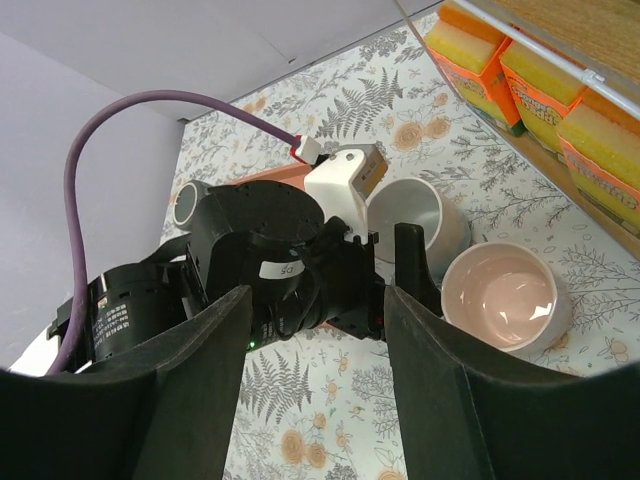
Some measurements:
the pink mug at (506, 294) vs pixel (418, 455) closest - Pixel (418, 455).
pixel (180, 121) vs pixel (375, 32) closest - Pixel (375, 32).
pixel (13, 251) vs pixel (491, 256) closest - Pixel (491, 256).
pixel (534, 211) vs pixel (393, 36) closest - Pixel (534, 211).
